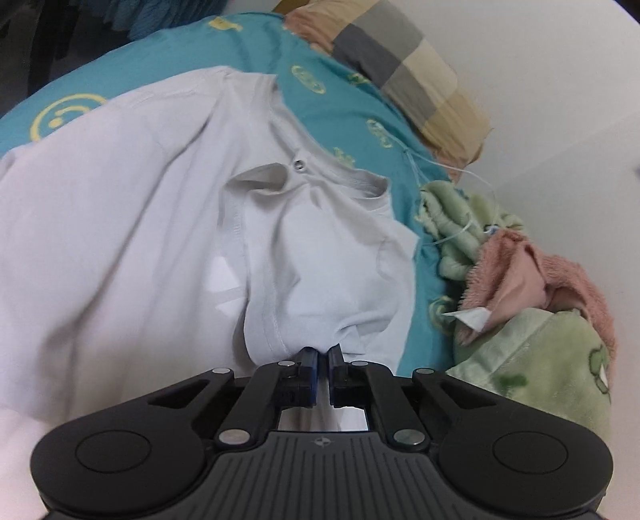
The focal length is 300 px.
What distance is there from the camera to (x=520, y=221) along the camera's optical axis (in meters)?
0.648

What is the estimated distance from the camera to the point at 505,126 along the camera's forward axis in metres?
0.894

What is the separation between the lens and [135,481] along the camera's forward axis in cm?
4.0

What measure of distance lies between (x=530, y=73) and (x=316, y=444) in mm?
1262

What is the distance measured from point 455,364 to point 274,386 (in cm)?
41.5

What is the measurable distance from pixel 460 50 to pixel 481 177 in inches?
22.40

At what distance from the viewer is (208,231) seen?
182mm

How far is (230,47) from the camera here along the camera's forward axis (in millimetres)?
316

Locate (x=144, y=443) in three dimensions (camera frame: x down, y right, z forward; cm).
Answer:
(3.8, -4.1, 5.3)

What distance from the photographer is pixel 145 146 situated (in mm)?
158

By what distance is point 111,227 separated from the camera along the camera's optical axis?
0.131m

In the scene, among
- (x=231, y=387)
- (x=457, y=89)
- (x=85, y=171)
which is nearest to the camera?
(x=231, y=387)

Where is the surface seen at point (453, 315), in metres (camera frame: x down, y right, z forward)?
(0.055, 0.198, 0.422)

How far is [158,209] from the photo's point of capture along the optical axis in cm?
16.0

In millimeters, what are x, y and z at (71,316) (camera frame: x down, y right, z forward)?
(17, -113, 98)

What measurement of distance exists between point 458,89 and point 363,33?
34.8cm

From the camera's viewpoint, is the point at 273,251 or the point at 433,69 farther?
the point at 433,69

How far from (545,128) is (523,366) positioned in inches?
43.77

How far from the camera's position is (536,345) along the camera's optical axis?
30.5cm

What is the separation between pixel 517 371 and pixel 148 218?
0.409m

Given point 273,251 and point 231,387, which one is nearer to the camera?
point 231,387

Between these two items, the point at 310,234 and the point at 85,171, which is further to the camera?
the point at 310,234

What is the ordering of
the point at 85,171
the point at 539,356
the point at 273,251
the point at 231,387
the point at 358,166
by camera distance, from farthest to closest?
1. the point at 358,166
2. the point at 539,356
3. the point at 273,251
4. the point at 85,171
5. the point at 231,387
